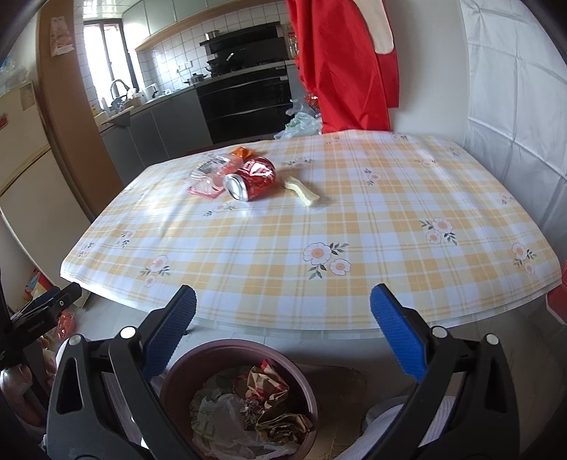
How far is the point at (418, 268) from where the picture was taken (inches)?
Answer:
9.6
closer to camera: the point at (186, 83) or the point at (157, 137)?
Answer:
point at (157, 137)
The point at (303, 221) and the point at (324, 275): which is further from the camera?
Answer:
point at (303, 221)
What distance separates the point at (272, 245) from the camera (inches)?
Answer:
12.8
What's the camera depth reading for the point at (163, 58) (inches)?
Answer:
72.8
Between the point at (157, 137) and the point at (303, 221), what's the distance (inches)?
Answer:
76.8
